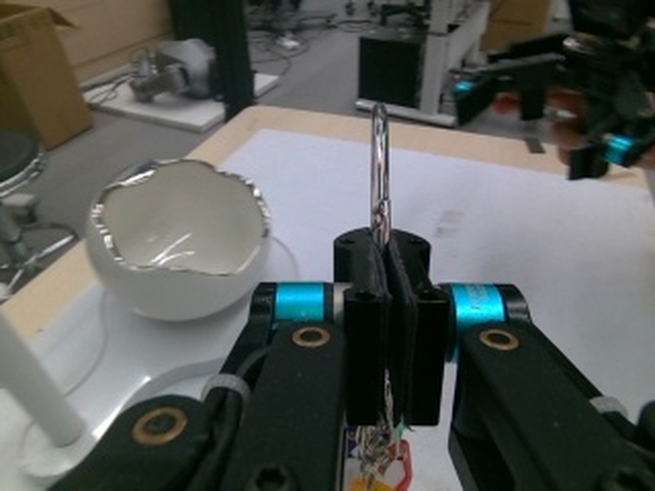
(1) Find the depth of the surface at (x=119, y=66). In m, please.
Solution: 2.706 m
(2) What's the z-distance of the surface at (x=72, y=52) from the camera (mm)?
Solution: 2417 mm
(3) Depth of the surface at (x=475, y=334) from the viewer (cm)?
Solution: 7.2 cm
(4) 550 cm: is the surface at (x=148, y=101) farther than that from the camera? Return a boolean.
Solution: false
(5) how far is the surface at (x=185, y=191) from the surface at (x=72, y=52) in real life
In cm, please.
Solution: 259.9 cm
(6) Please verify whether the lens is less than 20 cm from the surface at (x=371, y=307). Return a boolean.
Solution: true
